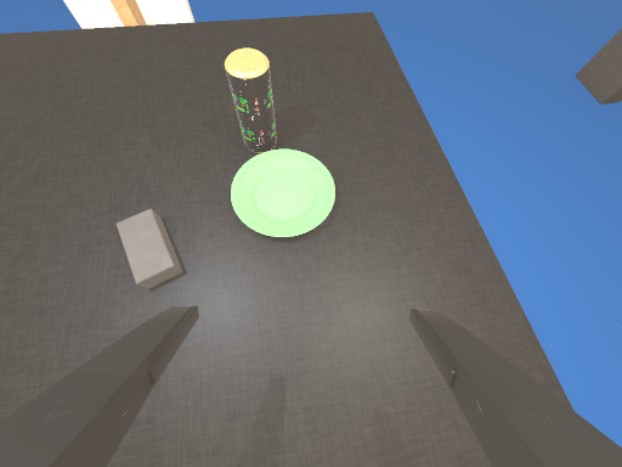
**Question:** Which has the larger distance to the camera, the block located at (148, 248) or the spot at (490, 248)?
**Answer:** The spot at (490, 248)

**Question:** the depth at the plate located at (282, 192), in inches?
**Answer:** 15.3in

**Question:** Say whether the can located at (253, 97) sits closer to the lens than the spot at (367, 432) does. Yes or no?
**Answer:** No

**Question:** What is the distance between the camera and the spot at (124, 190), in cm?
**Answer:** 38.3cm

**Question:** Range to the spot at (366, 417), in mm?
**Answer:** 281mm

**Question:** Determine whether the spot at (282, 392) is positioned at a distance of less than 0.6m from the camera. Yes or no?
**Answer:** Yes

